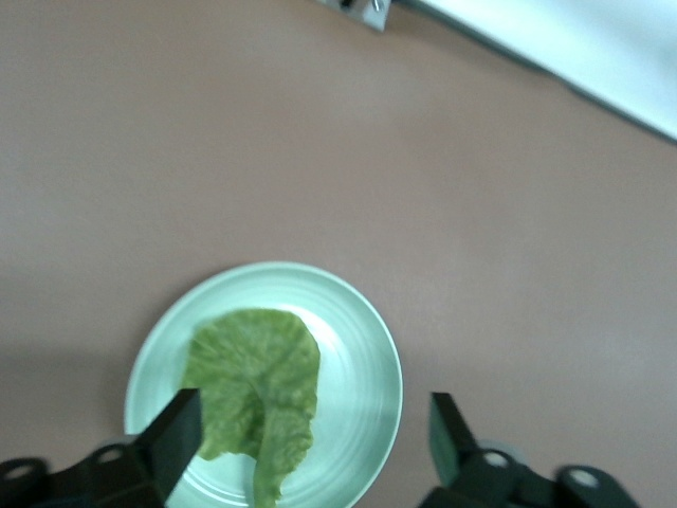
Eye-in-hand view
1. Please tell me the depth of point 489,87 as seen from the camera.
Somewhere near 41.5 centimeters.
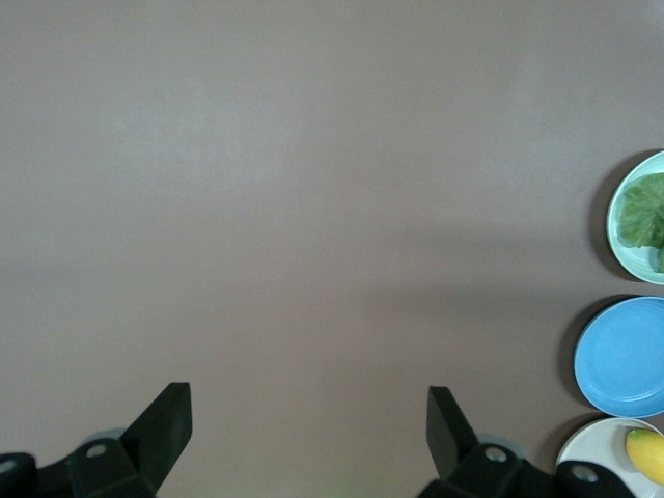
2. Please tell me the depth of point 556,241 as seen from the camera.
Somewhere near 60.1 centimeters.
